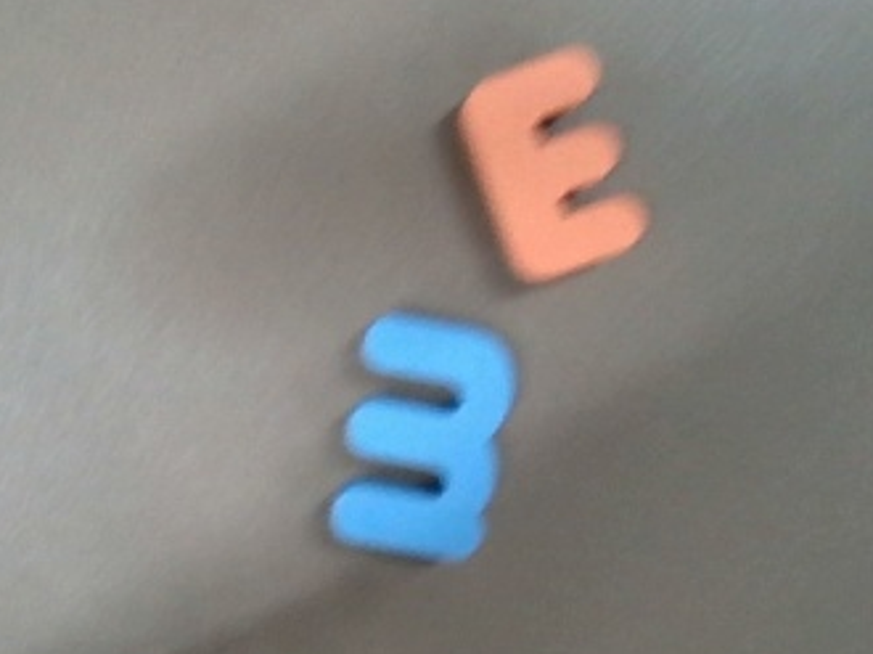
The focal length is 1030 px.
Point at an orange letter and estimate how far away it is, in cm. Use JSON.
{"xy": [530, 173], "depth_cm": 15.8}
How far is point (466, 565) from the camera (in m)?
0.173
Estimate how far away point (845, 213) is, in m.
0.166
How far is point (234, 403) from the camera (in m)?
0.170
